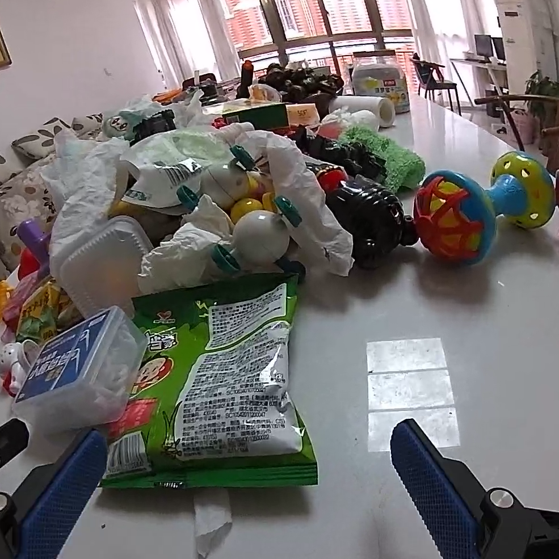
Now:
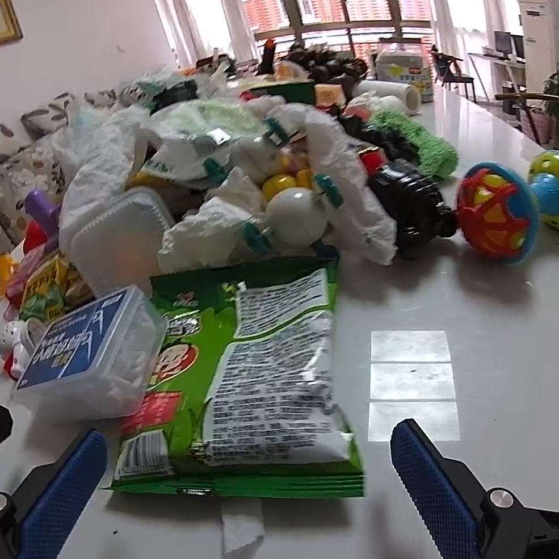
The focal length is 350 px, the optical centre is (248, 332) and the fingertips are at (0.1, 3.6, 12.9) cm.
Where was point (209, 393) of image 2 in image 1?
[180, 397]
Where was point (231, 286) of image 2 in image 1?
[204, 304]
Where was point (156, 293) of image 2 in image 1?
[138, 312]
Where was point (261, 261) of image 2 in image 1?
[232, 279]
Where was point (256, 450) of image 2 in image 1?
[219, 445]
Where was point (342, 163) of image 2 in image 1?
[301, 183]
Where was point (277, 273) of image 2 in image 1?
[245, 289]
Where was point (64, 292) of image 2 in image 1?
[56, 315]
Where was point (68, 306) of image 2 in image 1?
[61, 328]
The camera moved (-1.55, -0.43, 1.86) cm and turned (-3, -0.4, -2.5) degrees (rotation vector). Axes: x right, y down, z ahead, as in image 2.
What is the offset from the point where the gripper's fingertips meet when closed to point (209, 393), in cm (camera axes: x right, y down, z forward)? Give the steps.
Match in image 1: (180, 397)
Lens distortion: small
With the camera's turn undone = (180, 397) rotated by (3, 0.4, 2.5) degrees = (181, 375)
Parallax in x = 181 - 209 = -28 px
Pixels from centre = 181 - 248 = -67 px
Depth = (focal length * move right - pixels from centre * move ahead) / parallax = (350 * (-1.55) - (-67) * 1.86) / (-28) = (-542.5 - (-124.62)) / (-28) = -417.88 / (-28) = 14.9 cm
Right of the camera = (x - centre x) * depth / focal length = (209 - 248) * 14.9 / 350 = -1.7 cm
Down from the camera = (y - centre y) * depth / focal length = (393 - 332) * 14.9 / 350 = 2.6 cm
From the fingertips = (right, down, depth) - fingertips = (-1.7, 2.6, 14.9) - (0.1, 3.6, 12.9) = (-1.8, -1.0, 2.0) cm
Would the fingertips close on that exact spot? no
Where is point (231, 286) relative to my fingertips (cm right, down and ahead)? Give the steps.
Match in image 1: (204, 304)
Lens distortion: small
With the camera's turn undone = (204, 304) rotated by (3, 0.4, 2.5) degrees = (208, 284)
Parallax in x = 208 - 231 = -23 px
Pixels from centre = 208 - 248 = -40 px
Depth = (focal length * move right - pixels from centre * move ahead) / parallax = (350 * (-1.55) - (-40) * 1.86) / (-23) = (-542.5 - (-74.4)) / (-23) = -468.1 / (-23) = 20.4 cm
Right of the camera = (x - centre x) * depth / focal length = (231 - 248) * 20.4 / 350 = -1.0 cm
Down from the camera = (y - centre y) * depth / focal length = (286 - 332) * 20.4 / 350 = -2.7 cm
From the fingertips = (right, down, depth) - fingertips = (-1.0, -2.7, 20.4) - (0.1, 3.6, 12.9) = (-1.1, -6.3, 7.5) cm
Would the fingertips close on that exact spot? no
